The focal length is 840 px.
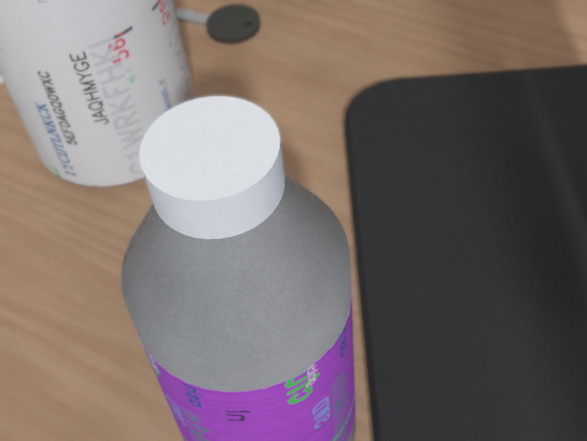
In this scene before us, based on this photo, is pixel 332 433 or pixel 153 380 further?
pixel 153 380

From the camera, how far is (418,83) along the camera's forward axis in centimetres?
37.1

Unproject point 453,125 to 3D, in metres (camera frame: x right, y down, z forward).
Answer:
(0.068, -0.040, 0.354)

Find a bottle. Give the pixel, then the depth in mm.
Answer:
(240,282), 185 mm

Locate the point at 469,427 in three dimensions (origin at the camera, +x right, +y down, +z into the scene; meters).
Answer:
(0.057, 0.067, 0.271)

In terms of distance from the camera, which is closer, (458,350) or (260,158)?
(260,158)

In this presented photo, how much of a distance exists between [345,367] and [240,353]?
47 mm

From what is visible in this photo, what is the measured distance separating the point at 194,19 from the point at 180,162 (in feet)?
0.86

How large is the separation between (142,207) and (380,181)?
0.328 ft

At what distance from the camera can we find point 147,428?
290 millimetres

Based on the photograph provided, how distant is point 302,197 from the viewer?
200 mm

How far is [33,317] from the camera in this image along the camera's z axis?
0.32 metres

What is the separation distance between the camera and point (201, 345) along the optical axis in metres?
0.19

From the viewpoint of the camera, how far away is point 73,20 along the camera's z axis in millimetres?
286

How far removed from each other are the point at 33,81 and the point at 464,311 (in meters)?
0.18

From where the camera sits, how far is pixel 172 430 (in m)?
0.29

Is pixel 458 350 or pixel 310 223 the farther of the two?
pixel 458 350

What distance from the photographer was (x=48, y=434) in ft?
0.96
